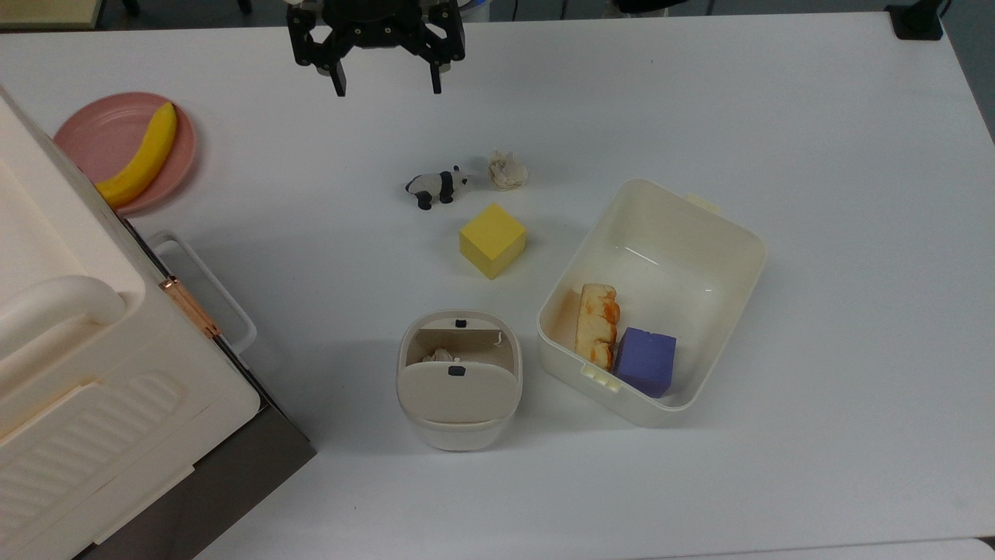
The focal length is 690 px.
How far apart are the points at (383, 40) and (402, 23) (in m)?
0.03
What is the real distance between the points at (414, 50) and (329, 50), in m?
0.08
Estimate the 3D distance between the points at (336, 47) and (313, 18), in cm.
2.9
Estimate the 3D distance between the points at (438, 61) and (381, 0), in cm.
9.8
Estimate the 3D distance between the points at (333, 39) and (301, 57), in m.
0.04
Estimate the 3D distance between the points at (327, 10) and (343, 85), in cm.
9.6
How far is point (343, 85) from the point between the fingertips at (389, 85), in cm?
4.4
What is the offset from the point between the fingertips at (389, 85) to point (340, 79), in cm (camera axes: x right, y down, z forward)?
-4.4, -0.1, -1.7
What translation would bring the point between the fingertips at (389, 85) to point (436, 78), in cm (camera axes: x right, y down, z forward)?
4.7, 0.0, -2.4
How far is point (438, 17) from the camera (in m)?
0.58
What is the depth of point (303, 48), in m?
0.61
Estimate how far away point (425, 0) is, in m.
0.58
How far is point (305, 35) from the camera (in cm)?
59.6
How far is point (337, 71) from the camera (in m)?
0.65
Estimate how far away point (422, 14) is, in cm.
58.7
